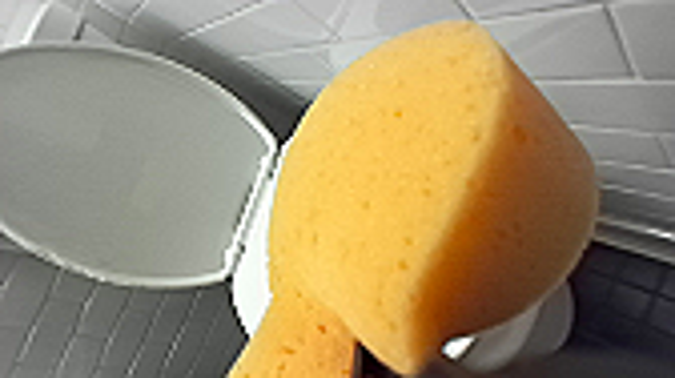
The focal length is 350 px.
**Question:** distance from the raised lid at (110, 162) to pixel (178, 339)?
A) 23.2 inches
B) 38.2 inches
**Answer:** A)

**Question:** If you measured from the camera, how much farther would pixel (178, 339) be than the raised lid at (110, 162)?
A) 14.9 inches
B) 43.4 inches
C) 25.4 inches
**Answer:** A)

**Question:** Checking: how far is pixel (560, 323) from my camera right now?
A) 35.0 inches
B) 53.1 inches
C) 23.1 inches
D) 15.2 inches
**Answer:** C)

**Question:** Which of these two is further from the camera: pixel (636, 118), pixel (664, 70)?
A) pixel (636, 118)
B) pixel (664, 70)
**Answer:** A)

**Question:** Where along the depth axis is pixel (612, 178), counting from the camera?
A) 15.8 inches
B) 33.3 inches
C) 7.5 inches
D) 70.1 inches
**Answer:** A)

